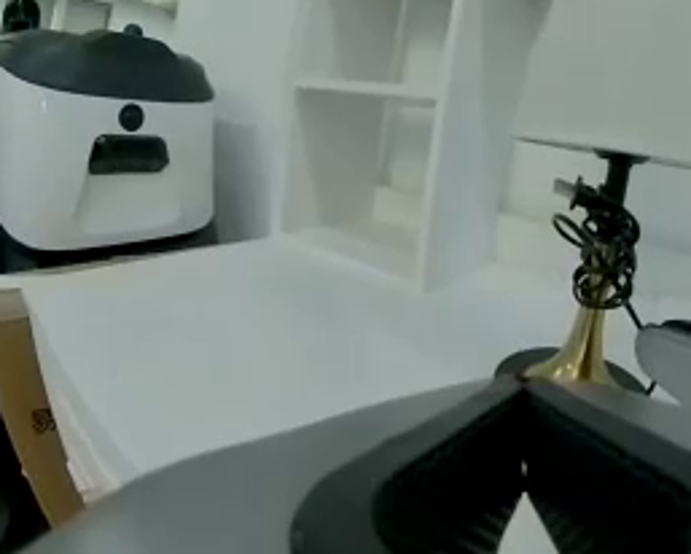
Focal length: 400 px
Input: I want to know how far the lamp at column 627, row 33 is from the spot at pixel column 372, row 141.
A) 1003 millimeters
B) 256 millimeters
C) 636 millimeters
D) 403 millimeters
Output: C
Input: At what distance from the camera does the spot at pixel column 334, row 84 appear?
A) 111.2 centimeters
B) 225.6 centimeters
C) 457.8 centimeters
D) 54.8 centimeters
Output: D
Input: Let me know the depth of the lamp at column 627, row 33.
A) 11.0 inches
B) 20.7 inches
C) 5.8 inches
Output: C
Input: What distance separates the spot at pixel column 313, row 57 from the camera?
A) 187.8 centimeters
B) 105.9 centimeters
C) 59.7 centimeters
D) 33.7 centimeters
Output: C
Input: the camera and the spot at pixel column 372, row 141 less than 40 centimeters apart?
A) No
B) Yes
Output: A
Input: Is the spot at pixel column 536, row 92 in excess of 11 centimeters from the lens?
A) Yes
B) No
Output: A
